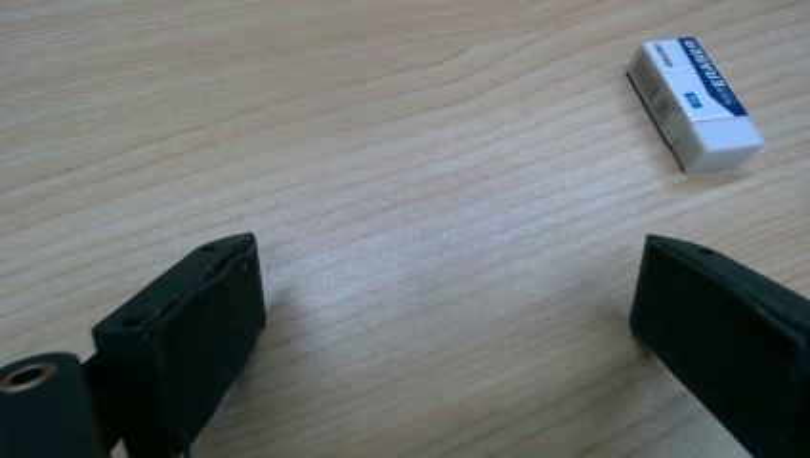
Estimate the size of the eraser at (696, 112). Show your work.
Actual size ≈ 4.4 cm
Edge pixels: (652, 40), (730, 166)
Size in pixels = sqrt((730 - 652)^2 + (166 - 40)^2) = 148 px
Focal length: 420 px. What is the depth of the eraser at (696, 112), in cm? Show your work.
Depth = focal length * actual size / size in pixels = 420 * 4.4 / 148 = 12.5 cm
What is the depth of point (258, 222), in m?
0.110
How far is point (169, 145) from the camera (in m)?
0.122
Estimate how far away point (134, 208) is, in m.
0.112
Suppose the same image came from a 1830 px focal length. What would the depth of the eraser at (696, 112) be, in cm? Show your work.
Depth = focal length * actual size / size in pixels = 1830 * 4.4 / 148 = 54.4 cm
